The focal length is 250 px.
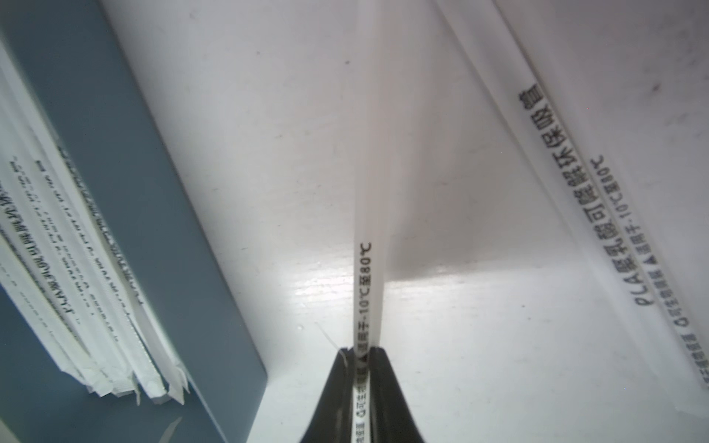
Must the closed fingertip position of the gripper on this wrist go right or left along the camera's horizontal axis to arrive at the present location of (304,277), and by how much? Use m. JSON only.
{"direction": "left", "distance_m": 0.026}

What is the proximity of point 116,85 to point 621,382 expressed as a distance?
0.819ft

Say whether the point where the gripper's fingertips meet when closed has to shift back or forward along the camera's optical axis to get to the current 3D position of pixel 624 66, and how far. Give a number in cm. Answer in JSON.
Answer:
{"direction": "back", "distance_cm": 1.8}

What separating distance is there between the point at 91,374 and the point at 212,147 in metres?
0.194

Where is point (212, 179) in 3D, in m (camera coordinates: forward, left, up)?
(0.117, 0.067, 0.018)

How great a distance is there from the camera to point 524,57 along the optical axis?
3.23 inches

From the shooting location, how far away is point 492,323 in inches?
4.51

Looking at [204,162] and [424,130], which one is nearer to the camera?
[424,130]

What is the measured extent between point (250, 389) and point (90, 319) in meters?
0.115

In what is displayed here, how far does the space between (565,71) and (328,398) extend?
0.393ft

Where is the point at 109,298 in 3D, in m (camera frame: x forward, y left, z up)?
(0.149, 0.147, -0.043)

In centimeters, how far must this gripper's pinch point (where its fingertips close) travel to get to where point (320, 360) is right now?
5.6

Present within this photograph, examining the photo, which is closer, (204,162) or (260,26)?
(260,26)

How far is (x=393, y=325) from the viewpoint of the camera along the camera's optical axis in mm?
127

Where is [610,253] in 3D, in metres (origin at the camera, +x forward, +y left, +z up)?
(0.096, -0.099, -0.012)

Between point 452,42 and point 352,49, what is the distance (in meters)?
0.035

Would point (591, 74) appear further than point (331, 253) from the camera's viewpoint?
No

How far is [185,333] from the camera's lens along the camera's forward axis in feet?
0.350

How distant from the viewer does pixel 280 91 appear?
0.099 m

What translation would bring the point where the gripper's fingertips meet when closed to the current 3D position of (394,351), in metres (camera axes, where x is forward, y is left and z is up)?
(0.036, -0.021, -0.014)

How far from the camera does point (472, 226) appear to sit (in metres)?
0.102

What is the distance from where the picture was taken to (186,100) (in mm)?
107

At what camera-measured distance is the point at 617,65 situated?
0.255 feet

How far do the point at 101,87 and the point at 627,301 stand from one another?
0.730 feet

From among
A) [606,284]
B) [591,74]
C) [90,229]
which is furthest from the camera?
[90,229]

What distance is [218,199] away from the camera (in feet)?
0.394

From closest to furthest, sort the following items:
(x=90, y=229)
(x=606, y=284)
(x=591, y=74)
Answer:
(x=591, y=74)
(x=606, y=284)
(x=90, y=229)
